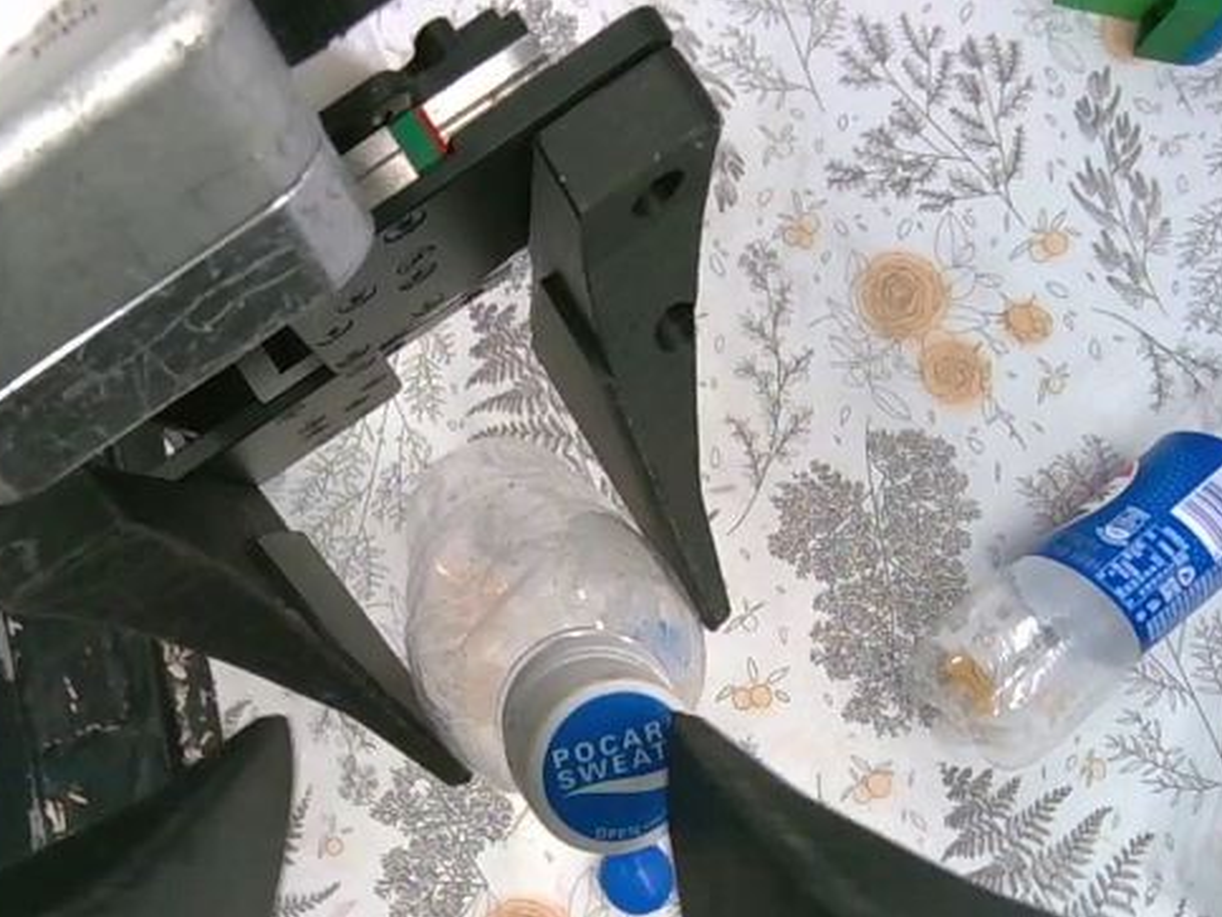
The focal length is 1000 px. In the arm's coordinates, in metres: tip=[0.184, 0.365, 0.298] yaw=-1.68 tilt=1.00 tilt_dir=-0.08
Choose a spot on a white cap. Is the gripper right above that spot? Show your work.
White cap: pixel (592, 703)
Where the gripper would land: (488, 735)
Gap right in the picture ≈ 0.017 m
Gap up in the picture ≈ 0.005 m
Picture right, in the arm's axes = (cos(yaw), sin(yaw)) = (cos(-1.68), sin(-1.68)) = (-0.109, -0.994)
Picture up, in the arm's axes = (-sin(yaw), cos(yaw)) = (0.994, -0.109)
Move = gap right * picture right + gap up * picture up = 0.017 * (-0.109, -0.994) + 0.005 * (0.994, -0.109) = (0.003, -0.017) m
New position = tip + move = (0.184, 0.365) + (0.003, -0.017) = (0.187, 0.348) m
Length of the move = sqrt(0.003^2 + (-0.017)^2) = 0.017 m
Lined up (within 0.02 m)? 0.017 < 0.02, so yes
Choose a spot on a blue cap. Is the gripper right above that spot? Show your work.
Blue cap: pixel (634, 880)
Where the gripper would land: (488, 735)
Gap right in the picture ≈ 0.045 m
Gap up in the picture ≈ -0.058 m
Picture right, in the arm's axes = (cos(yaw), sin(yaw)) = (cos(-1.68), sin(-1.68)) = (-0.109, -0.994)
Picture up, in the arm's axes = (-sin(yaw), cos(yaw)) = (0.994, -0.109)
Move = gap right * picture right + gap up * picture up = 0.045 * (-0.109, -0.994) + (-0.058) * (0.994, -0.109) = (-0.063, -0.038) m
New position = tip + move = (0.184, 0.365) + (-0.063, -0.038) = (0.121, 0.327) m
Length of the move = sqrt((-0.063)^2 + (-0.038)^2) = 0.074 m
Lined up (within 0.02 m)? 0.074 >= 0.02, so no
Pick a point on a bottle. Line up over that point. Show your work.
Bottle: pixel (1023, 660)
Where the gripper would land: (488, 735)
Gap right in the picture ≈ 0.198 m
Gap up in the picture ≈ 0.029 m
Picture right, in the arm's axes = (cos(yaw), sin(yaw)) = (cos(-1.68), sin(-1.68)) = (-0.109, -0.994)
Picture up, in the arm's axes = (-sin(yaw), cos(yaw)) = (0.994, -0.109)
Move = gap right * picture right + gap up * picture up = 0.198 * (-0.109, -0.994) + 0.029 * (0.994, -0.109) = (0.007, -0.200) m
New position = tip + move = (0.184, 0.365) + (0.007, -0.200) = (0.191, 0.165) m
Length of the move = sqrt(0.007^2 + (-0.200)^2) = 0.200 m
Lined up before the move (within 0.02 m)? 0.200 >= 0.02, so no
